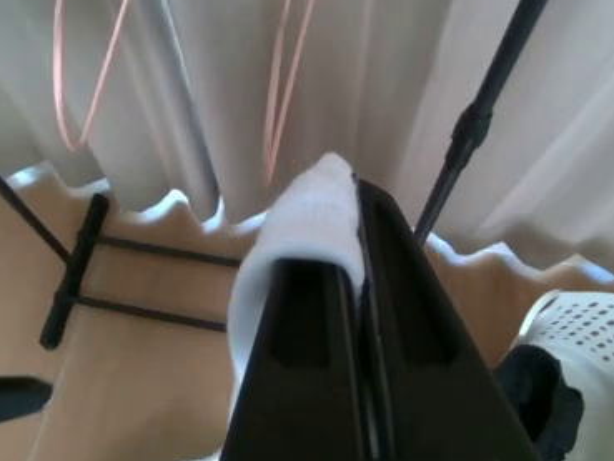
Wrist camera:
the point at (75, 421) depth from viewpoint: 1.2 m.
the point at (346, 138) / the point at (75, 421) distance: 0.9 m.
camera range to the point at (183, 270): 1.4 m.
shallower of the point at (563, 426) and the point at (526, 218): The point at (563, 426).
